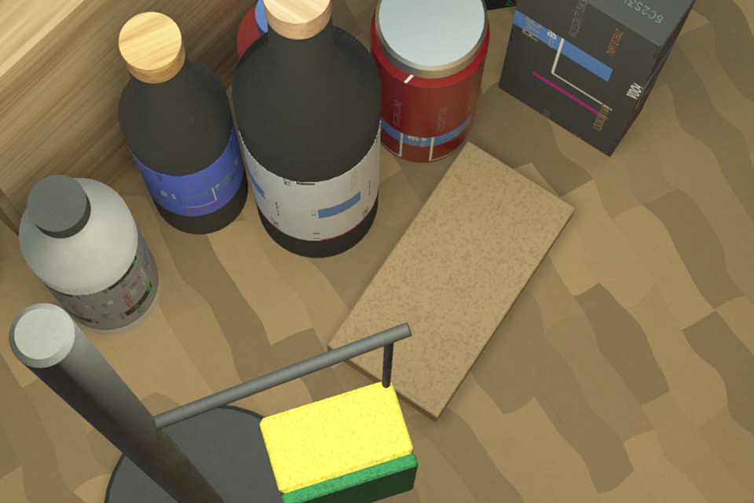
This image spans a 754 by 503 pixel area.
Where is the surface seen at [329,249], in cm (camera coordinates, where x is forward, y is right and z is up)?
(92.0, -2.9, 0.1)

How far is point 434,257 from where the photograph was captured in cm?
91.6

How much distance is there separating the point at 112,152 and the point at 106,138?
0.02 meters

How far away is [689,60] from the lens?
3.193 feet

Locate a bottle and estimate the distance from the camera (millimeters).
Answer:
(310,129), 739 millimeters

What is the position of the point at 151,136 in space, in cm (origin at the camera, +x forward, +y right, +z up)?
(79.1, -11.8, 6.0)

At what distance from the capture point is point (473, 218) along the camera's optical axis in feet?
3.03

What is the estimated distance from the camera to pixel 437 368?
35.34 inches

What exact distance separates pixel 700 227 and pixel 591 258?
72mm

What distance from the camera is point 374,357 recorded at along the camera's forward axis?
89.9 cm

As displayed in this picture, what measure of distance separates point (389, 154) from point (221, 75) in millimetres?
116

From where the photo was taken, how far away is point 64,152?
83.4 cm

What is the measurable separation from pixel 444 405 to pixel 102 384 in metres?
0.44

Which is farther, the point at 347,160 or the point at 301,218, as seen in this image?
the point at 301,218

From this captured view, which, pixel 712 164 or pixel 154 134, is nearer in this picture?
pixel 154 134

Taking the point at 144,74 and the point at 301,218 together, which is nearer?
the point at 144,74

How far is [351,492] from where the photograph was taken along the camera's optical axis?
0.69m

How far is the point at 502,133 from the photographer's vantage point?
3.147 ft
